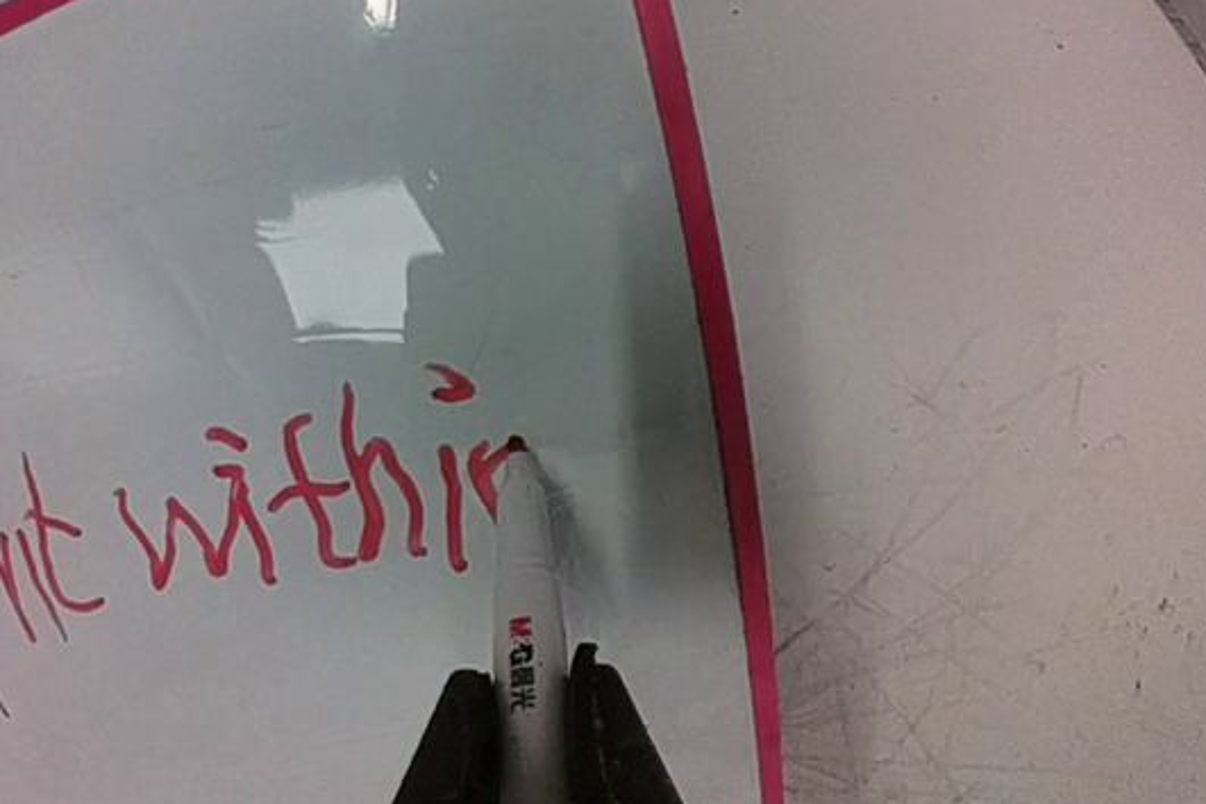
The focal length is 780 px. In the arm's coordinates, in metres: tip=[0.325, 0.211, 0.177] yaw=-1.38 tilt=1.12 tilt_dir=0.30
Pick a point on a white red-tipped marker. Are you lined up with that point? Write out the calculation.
White red-tipped marker: pixel (518, 546)
Spot straight below the gripper: (547, 698)
Gap right in the image ~ -0.006 m
Gap up in the image ~ 0.026 m
Image right, in the arm's axes = (cos(yaw), sin(yaw)) = (cos(-1.38), sin(-1.38)) = (0.190, -0.982)
Image up, in the arm's axes = (-sin(yaw), cos(yaw)) = (0.982, 0.190)
Move = gap right * image right + gap up * image up = -0.006 * (0.190, -0.982) + 0.026 * (0.982, 0.190) = (0.024, 0.011) m
Target = tip + move = (0.325, 0.211) + (0.024, 0.011) = (0.349, 0.222) m
Length of the move = sqrt(0.024**2 + 0.011**2) = 0.026 m
Lined up (within 0.02 m)? 0.026 >= 0.02, so no
